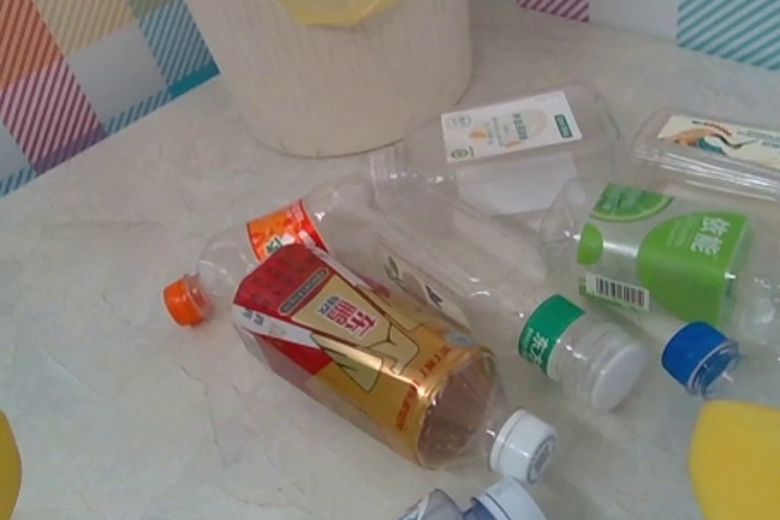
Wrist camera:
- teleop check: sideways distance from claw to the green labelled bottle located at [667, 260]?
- 16.1 centimeters to the right
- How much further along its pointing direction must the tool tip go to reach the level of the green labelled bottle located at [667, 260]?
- about 22.0 centimeters
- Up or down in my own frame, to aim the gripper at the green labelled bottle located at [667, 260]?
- down
